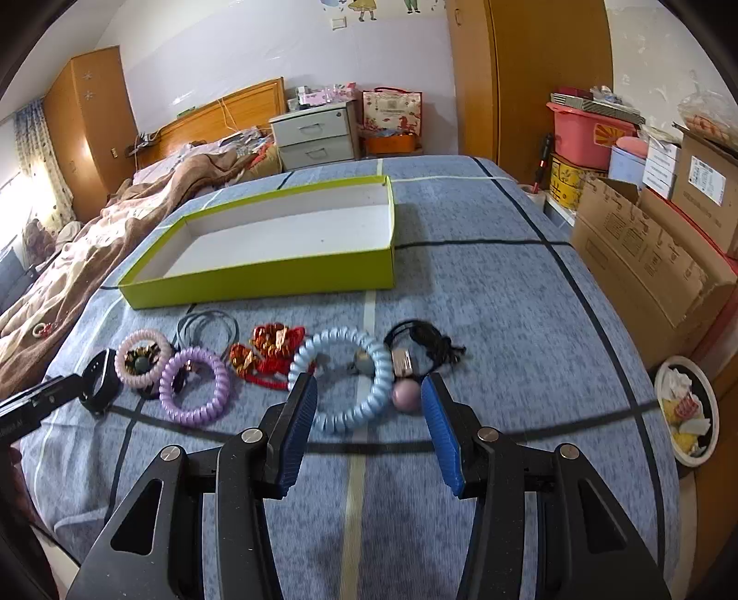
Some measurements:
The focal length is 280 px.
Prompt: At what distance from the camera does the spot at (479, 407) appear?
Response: I'd estimate 12.4 cm.

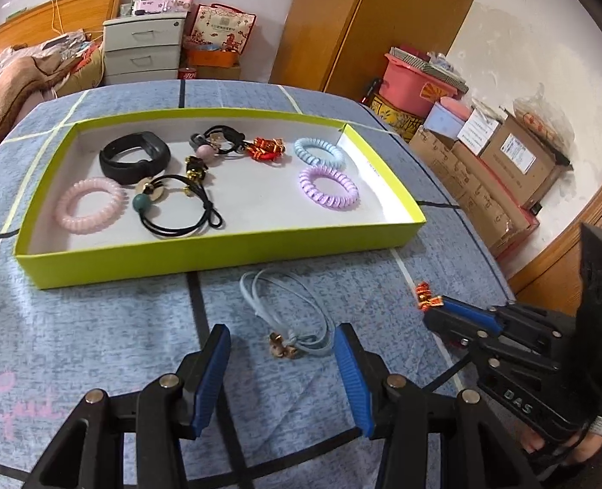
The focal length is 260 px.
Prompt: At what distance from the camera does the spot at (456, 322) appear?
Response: I'd estimate 15.1 cm.

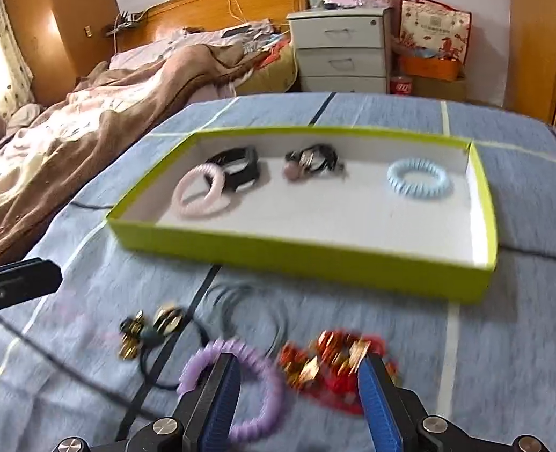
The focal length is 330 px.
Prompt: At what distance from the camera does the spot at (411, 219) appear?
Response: I'd estimate 22.5 cm.

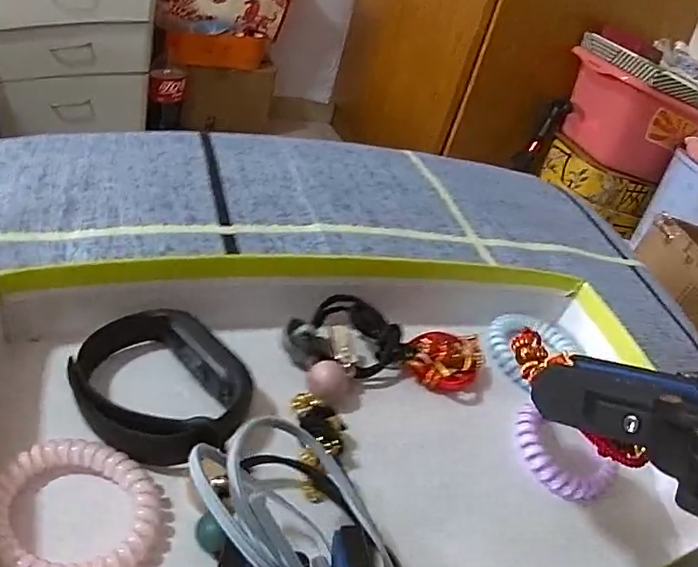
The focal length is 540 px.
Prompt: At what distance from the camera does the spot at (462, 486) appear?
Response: I'd estimate 18.0 cm.

